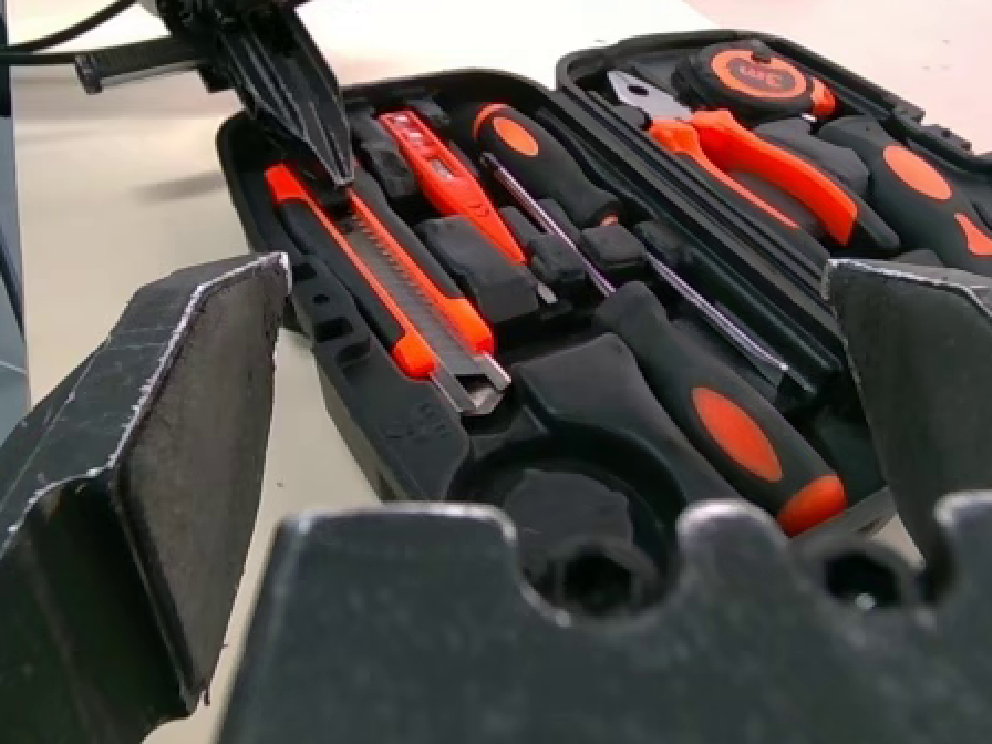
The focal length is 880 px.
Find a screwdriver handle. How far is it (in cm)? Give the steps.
Position in the image: (716, 406)
Edges: (607, 300), (826, 519)
Apparent size = √((826 − 607)² + (519 − 300)²) = 310 px
True size ≈ 8.9 cm
Distance from the camera = focal length × true size ÷ apparent size = 880 × 8.9 ÷ 310 = 25.3 cm
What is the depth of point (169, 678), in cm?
6.8
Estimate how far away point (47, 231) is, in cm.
30.9
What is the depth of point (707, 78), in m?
0.392
